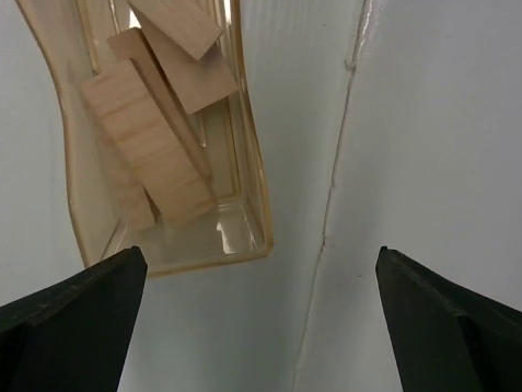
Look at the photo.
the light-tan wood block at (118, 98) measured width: 2.4 centimetres
